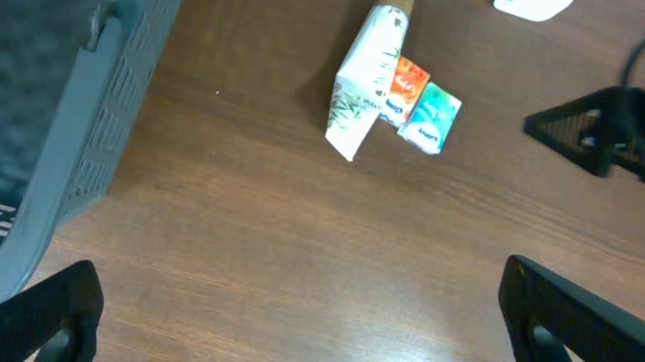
Is a gripper opening of 4 cm wide enough to fit around the teal packet at [425, 130]? Reply YES or NO. NO
Horizontal centring check: should the teal packet at [425, 130] move left or right, with the camera held still? left
